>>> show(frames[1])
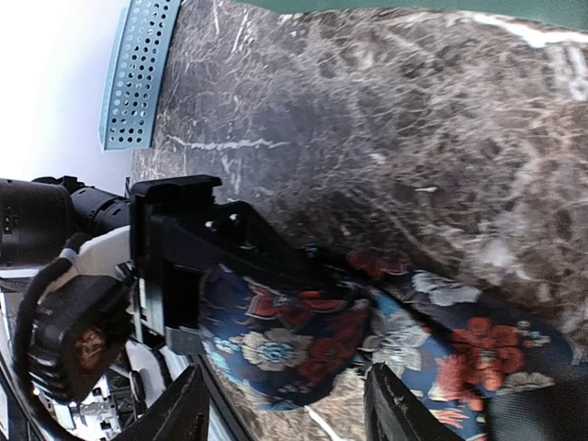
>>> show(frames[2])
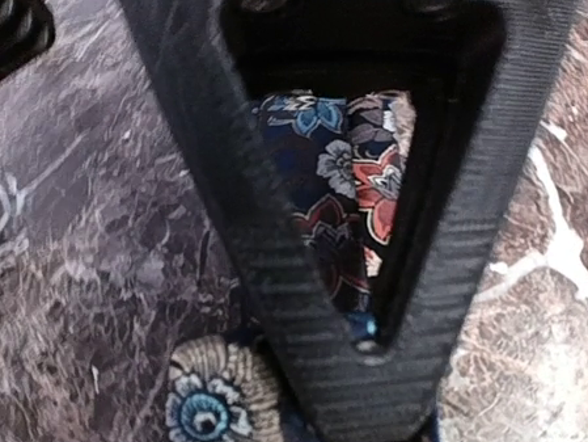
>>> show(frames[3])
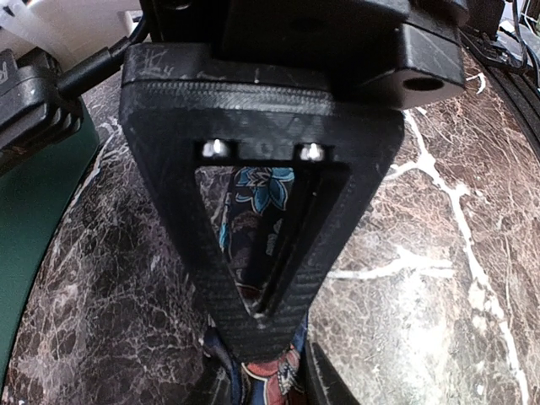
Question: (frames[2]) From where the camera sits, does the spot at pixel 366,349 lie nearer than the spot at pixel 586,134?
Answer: yes

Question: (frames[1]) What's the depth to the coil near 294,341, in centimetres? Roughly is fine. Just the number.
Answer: 11

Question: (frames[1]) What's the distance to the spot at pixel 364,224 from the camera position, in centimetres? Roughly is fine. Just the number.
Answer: 15

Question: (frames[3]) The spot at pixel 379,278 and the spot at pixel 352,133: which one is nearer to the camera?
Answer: spot at pixel 352,133

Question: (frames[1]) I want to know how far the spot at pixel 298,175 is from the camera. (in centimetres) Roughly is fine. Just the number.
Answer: 19

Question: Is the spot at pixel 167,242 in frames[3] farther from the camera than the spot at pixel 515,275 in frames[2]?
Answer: yes

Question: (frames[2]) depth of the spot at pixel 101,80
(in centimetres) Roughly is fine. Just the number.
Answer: 23

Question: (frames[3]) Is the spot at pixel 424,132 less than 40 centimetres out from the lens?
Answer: yes

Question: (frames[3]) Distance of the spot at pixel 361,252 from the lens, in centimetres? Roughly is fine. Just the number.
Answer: 13

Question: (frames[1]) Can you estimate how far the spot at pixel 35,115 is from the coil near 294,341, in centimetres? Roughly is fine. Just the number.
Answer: 72

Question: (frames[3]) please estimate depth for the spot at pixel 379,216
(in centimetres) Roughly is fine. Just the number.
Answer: 14

